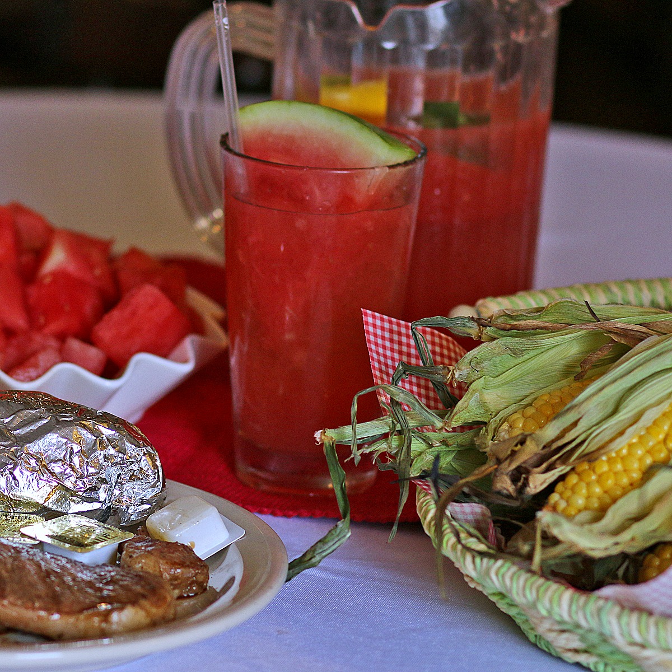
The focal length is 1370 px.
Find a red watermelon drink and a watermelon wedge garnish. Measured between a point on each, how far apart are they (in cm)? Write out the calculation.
Red watermelon drink: at (309, 278), depth ≈ 56.3 cm
Watermelon wedge garnish: at (316, 136), depth ≈ 56.9 cm
Difference across the image ≈ 5.9 cm
Depth difference = 56.9 - 56.3 = 0.6 cm
Straight-line distance = sqrt(difference across the image^2 + depth difference^2) = sqrt(5.9^2 + 0.6^2) = 5.9 cm
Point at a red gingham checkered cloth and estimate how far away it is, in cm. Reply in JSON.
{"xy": [403, 349], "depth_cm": 55.1}
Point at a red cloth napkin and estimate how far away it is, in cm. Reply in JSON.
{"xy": [210, 440], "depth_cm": 64.0}
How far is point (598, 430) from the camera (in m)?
0.490
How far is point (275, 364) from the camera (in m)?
0.581
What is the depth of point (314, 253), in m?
0.560
